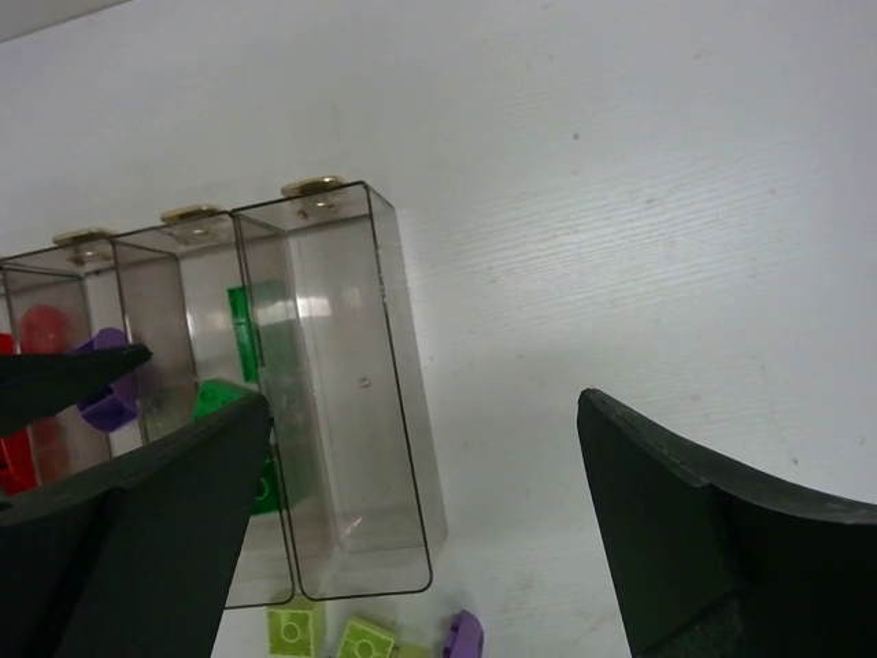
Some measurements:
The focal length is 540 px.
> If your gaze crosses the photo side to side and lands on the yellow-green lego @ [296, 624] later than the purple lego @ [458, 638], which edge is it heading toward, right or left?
Left
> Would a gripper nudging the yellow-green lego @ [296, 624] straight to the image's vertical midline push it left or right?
Right
